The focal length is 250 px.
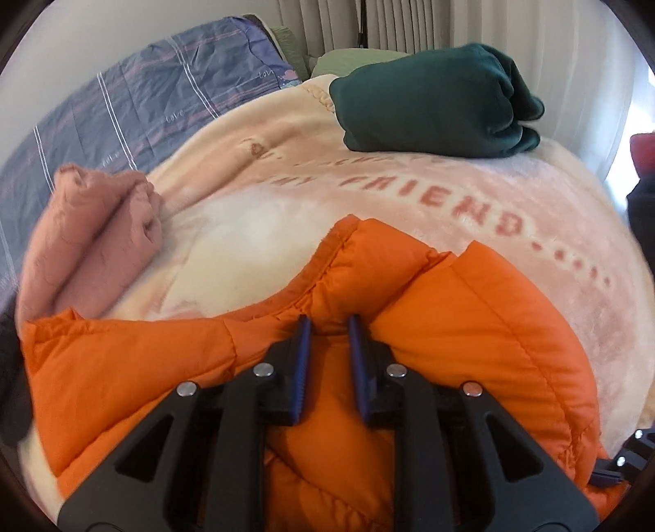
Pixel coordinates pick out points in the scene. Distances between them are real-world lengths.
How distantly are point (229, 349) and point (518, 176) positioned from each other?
0.30 meters

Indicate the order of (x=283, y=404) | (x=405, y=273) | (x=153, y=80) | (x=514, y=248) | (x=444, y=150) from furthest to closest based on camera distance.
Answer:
(x=153, y=80)
(x=444, y=150)
(x=514, y=248)
(x=405, y=273)
(x=283, y=404)

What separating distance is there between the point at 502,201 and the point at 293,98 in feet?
1.62

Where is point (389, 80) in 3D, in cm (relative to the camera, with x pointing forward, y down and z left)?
(24.1, -21.9, -7.4)

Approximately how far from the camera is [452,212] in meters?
0.18

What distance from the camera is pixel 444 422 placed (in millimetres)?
63

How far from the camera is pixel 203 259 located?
0.638 ft

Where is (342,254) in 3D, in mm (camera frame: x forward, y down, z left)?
(117, -3, -6)

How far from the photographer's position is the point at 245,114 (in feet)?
1.46

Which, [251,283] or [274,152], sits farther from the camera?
[274,152]

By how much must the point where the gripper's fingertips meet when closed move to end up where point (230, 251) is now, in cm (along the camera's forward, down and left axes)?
(6.4, -4.3, 8.0)

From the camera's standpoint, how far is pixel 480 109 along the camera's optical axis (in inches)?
7.09

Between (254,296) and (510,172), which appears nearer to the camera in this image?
(254,296)

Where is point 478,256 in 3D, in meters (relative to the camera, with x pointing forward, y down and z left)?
(0.099, -0.002, -0.067)

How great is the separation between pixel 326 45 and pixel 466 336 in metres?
1.35

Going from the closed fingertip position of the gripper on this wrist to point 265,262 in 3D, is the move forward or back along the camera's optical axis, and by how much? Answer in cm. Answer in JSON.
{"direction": "forward", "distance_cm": 5.0}

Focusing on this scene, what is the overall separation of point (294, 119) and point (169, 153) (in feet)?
1.40

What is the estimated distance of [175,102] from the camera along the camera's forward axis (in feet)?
1.97

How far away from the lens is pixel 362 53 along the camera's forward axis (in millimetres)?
694

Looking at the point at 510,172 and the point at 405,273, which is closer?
the point at 405,273

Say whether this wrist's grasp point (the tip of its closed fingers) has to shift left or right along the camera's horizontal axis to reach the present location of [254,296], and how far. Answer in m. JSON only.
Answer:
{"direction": "left", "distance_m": 0.048}

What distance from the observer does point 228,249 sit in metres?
0.20

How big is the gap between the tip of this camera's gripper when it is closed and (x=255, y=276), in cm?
7.1

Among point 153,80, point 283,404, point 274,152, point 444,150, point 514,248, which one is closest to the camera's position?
point 283,404

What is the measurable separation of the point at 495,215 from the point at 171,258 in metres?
0.29

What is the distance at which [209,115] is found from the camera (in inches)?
25.93
